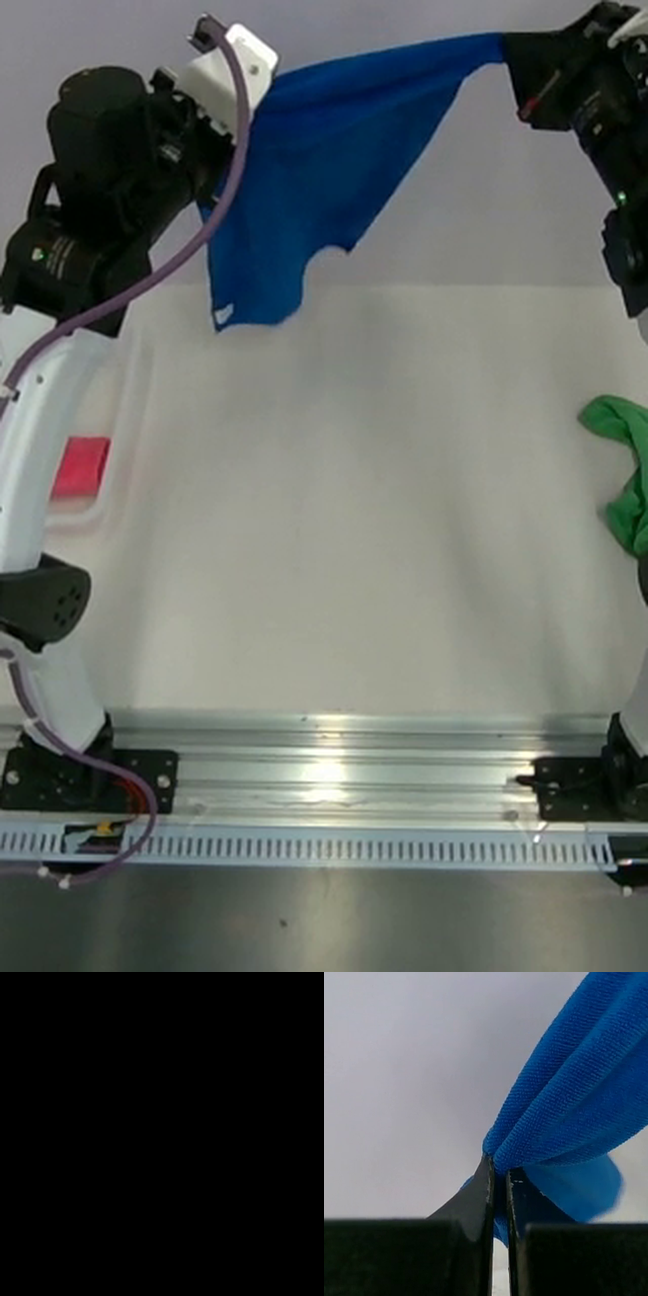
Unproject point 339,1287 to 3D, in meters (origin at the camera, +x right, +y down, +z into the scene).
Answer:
(-0.013, 0.014, 0.032)

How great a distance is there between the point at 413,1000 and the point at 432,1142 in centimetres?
23.4

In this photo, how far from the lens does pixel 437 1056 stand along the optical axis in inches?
17.70

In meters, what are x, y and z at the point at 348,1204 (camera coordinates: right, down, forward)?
(-0.233, 0.118, 0.593)

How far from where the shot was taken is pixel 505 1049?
47.3 cm

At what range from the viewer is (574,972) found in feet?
1.388

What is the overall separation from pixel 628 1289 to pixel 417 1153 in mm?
544

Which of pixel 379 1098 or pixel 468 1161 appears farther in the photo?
pixel 468 1161

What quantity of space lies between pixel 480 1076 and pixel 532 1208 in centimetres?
41.9

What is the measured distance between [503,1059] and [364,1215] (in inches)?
14.94

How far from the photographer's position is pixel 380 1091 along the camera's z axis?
46.0 cm

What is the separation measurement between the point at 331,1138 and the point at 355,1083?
9.8cm

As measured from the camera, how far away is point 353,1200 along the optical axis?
59.0 centimetres

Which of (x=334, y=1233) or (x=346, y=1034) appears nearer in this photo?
(x=334, y=1233)

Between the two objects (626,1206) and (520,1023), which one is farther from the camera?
(626,1206)

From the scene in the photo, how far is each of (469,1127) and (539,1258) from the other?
1.710ft

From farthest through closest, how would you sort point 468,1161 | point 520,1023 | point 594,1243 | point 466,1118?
point 468,1161, point 466,1118, point 520,1023, point 594,1243

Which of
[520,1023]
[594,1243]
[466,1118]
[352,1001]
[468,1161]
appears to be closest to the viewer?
[594,1243]

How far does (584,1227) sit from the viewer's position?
3.4 cm

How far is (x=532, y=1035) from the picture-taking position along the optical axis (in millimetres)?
471

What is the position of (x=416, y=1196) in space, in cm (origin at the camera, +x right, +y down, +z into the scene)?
(-12.7, 11.3, 63.5)

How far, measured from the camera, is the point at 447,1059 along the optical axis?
1.500 ft

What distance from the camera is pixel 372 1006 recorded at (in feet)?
1.261
